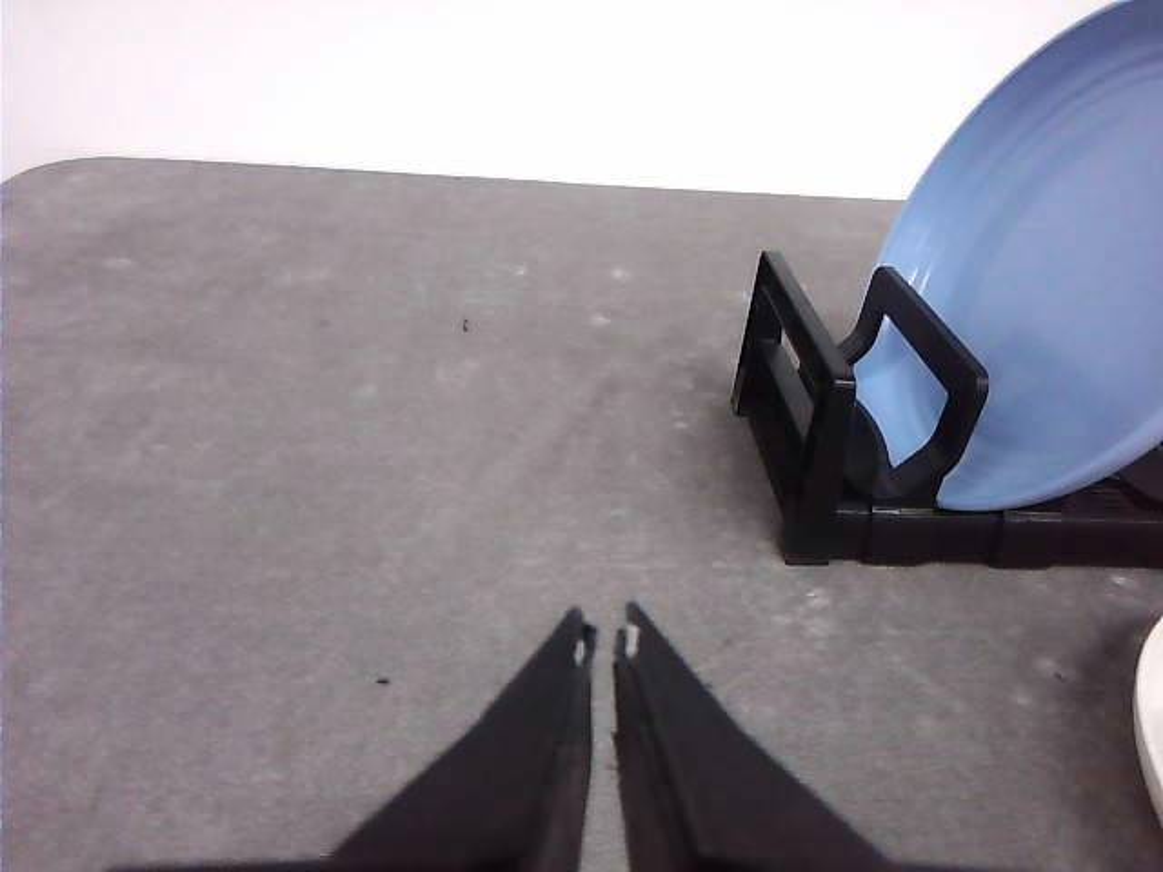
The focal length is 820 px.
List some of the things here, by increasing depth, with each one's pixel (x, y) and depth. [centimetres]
black dish rack: [838, 495]; 29.9 cm
white plate: [1034, 233]; 34.8 cm

